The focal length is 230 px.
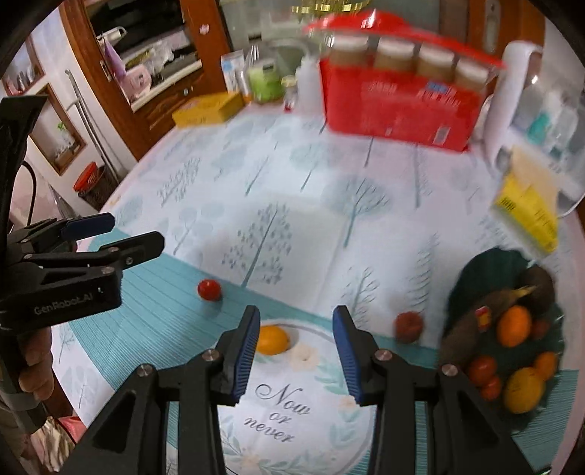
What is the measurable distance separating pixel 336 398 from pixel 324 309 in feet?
0.311

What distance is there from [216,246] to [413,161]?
339 mm

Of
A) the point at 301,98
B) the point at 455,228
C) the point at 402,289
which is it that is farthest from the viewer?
the point at 301,98

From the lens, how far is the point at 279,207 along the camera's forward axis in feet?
1.033

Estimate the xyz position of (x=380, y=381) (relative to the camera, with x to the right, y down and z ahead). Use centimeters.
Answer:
(3.1, 5.0, 6.5)

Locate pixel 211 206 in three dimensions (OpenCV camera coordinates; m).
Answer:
(-0.125, -0.048, 0.336)

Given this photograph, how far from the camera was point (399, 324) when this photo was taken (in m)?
0.190

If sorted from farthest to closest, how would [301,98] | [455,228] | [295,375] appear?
1. [301,98]
2. [455,228]
3. [295,375]

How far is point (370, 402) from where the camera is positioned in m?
0.061

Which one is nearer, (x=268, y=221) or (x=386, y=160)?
(x=268, y=221)

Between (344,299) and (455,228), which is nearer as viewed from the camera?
(344,299)

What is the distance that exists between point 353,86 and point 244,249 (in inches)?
11.49

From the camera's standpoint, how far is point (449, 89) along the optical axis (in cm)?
23.1

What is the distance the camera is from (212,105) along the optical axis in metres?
0.473

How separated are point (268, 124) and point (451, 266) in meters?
0.431

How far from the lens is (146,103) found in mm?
970

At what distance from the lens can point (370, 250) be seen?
10.23 inches

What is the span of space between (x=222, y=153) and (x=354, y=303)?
0.362m

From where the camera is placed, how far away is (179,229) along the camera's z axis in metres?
0.324

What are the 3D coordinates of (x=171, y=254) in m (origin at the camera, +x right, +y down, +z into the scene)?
(-0.176, 0.023, 0.300)

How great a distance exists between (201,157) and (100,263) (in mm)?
383

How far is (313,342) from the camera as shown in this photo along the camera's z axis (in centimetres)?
21.4

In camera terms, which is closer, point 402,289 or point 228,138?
point 402,289
